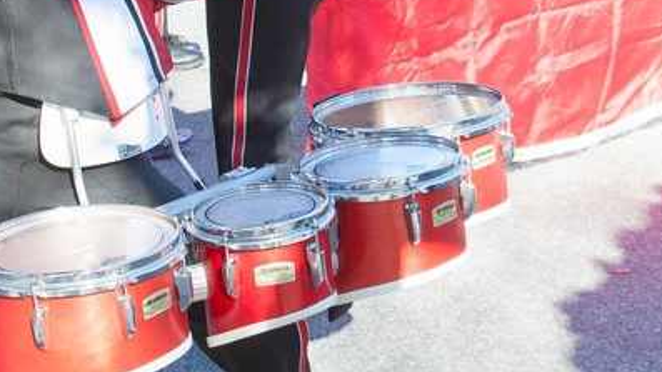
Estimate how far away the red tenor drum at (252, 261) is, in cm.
270.5
